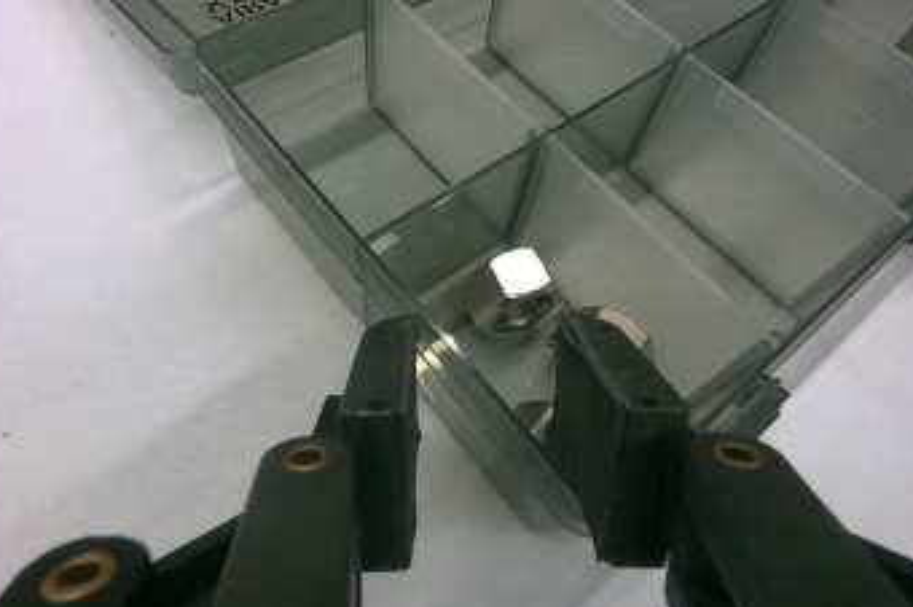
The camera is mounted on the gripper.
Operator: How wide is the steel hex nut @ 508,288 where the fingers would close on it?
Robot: Approximately 20 mm.
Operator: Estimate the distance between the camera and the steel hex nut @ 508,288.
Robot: Close to 120 mm.
